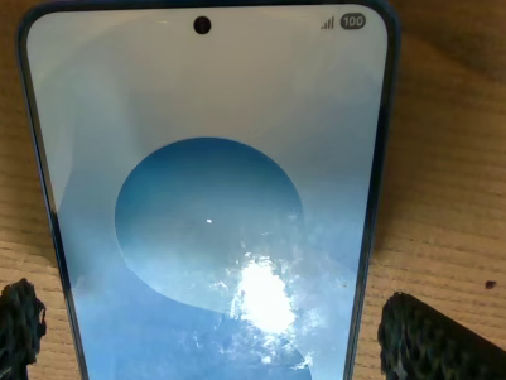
fingertips to the phone at pixel (211, 97), full move in tool frame pls
Reply in plain English.
Answer: 0.1 cm to the right, 4.9 cm up and 1.1 cm forward from the fingertips.
